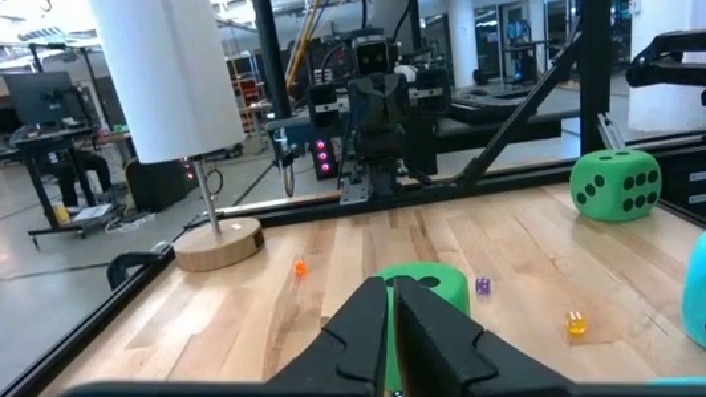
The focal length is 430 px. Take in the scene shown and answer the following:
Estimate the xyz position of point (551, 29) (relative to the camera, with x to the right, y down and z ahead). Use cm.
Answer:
(185.7, -157.6, 407.2)

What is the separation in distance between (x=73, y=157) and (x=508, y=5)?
14.083 feet

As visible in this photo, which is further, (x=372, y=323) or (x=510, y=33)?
(x=510, y=33)

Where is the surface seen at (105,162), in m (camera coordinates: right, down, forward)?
(-2.487, -0.358, 4.297)

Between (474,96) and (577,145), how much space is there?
1.283 ft

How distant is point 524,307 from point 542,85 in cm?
46.4

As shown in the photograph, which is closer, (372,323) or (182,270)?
(372,323)

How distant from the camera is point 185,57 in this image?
0.562m

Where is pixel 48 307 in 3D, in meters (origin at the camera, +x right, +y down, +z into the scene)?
(-1.967, 0.703, 2.712)

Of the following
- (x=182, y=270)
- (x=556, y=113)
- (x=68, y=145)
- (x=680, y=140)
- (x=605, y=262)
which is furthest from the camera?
(x=68, y=145)

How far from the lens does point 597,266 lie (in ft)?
1.503

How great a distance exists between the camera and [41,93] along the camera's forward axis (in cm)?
378.6

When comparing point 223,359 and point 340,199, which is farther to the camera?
point 340,199

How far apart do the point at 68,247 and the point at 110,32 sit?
4038mm

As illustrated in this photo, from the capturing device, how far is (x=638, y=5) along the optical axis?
3311mm

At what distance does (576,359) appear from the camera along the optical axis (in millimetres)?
330

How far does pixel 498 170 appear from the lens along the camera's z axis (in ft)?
2.621

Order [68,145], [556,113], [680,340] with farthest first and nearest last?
[68,145] > [556,113] > [680,340]

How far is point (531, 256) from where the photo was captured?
50.3cm

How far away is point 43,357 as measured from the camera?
448mm

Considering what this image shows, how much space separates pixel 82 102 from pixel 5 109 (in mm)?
1701

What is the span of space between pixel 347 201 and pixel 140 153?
34.3 centimetres

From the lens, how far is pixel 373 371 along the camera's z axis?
0.061m
